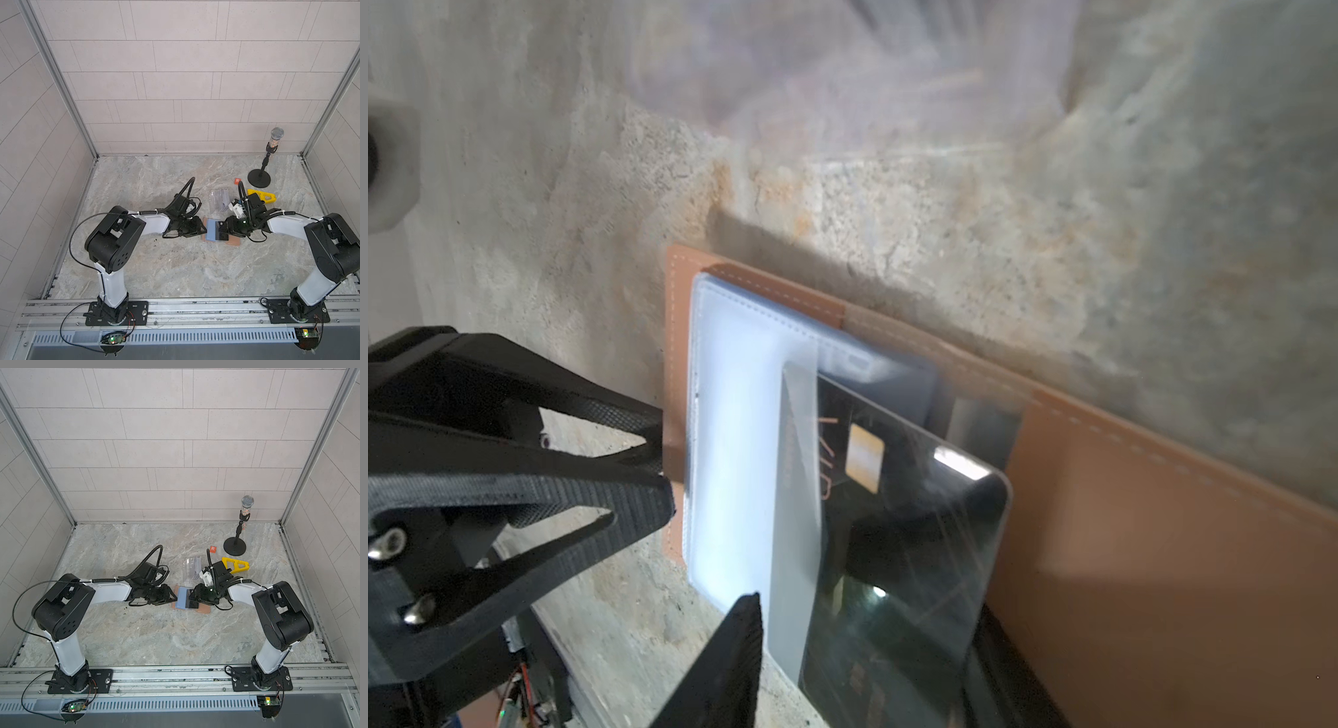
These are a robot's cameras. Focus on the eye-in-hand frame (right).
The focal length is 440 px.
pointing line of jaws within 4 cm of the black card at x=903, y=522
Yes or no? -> Yes.
